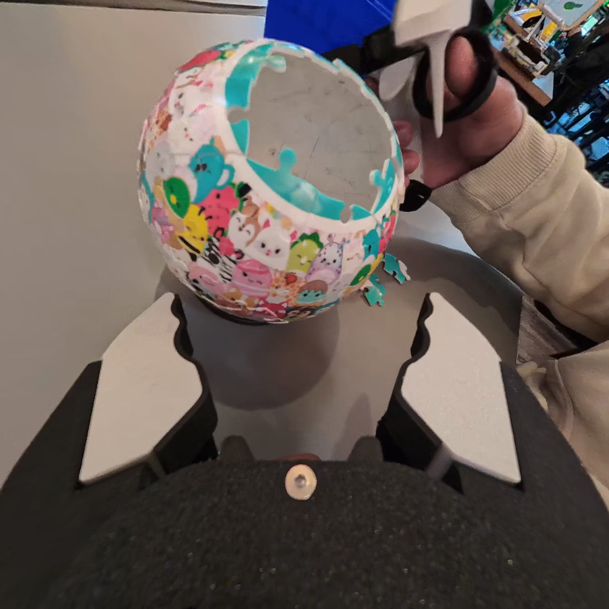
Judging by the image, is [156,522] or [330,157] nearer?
[156,522]

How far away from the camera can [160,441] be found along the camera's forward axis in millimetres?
59

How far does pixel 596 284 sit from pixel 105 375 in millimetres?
399

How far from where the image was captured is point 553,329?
0.381m

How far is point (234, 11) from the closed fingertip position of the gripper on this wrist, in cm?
49.6

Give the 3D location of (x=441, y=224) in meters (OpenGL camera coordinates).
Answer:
(0.186, 0.109, -0.348)

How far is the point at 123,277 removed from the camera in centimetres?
16.0

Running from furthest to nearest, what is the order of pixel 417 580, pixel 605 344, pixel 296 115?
1. pixel 605 344
2. pixel 296 115
3. pixel 417 580

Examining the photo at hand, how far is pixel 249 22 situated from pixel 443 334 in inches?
21.10

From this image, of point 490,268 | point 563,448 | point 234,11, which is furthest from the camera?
point 234,11

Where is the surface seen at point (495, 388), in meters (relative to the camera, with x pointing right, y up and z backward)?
(0.054, -0.024, -0.072)

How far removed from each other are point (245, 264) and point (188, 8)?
18.10 inches

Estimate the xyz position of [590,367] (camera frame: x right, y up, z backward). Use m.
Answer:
(0.276, -0.061, -0.247)

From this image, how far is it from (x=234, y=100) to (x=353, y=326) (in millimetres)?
172

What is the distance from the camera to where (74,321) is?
0.141 meters

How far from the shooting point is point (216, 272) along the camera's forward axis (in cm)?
9.3

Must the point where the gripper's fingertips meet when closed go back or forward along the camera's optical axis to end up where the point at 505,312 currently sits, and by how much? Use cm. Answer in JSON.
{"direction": "forward", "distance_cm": 17.4}

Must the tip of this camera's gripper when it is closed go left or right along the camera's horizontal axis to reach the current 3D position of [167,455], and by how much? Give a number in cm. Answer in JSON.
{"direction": "left", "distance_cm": 3.1}

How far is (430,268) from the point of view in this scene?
295 mm

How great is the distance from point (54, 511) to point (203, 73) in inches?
4.57

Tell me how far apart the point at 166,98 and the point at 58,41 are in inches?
10.63

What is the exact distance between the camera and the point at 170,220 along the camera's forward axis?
0.087 m

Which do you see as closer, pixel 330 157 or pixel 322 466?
pixel 322 466

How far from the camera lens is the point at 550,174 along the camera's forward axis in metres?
0.216

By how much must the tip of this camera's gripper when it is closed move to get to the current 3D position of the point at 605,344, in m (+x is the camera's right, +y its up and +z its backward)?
(0.308, -0.050, -0.117)

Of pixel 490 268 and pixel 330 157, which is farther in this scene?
pixel 490 268

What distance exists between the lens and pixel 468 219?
0.857 feet
